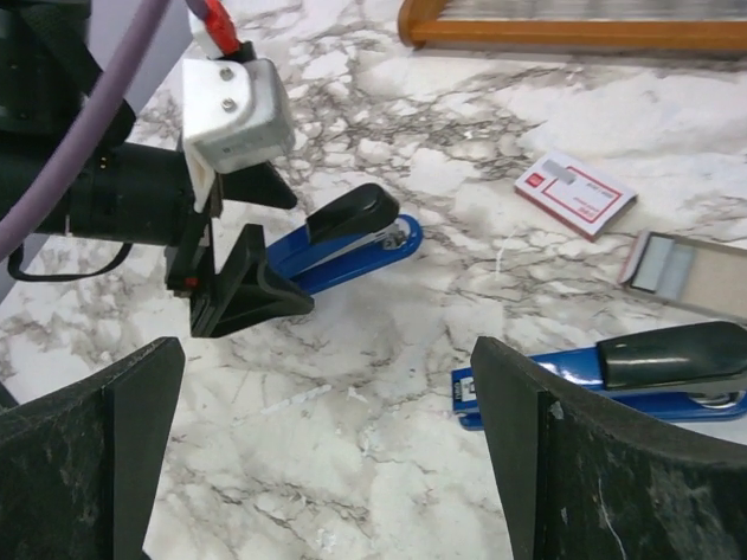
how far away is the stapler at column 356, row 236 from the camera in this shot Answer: ~36.2 cm
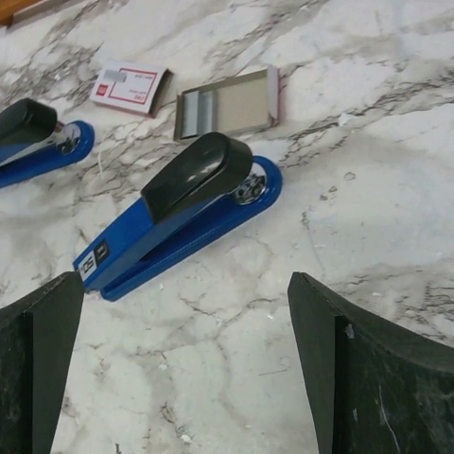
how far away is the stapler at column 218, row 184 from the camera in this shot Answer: ~22.2 cm
